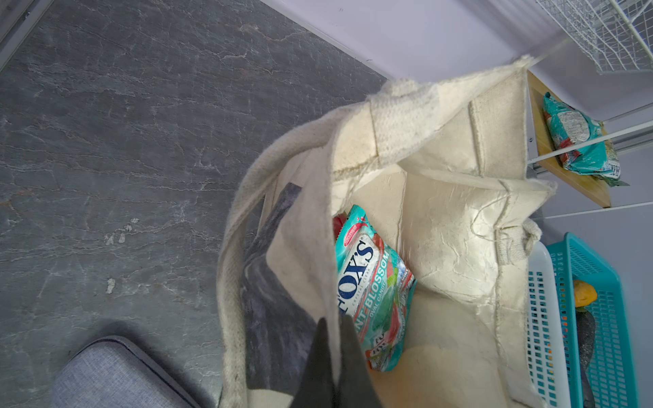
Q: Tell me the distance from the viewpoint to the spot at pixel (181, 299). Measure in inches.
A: 10.7 inches
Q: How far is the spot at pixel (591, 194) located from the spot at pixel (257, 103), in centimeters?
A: 68.0 centimeters
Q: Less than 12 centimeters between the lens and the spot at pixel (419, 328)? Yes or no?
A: No
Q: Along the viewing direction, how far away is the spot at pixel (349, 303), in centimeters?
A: 22.6 centimeters
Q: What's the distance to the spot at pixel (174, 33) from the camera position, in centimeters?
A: 33.9 centimeters
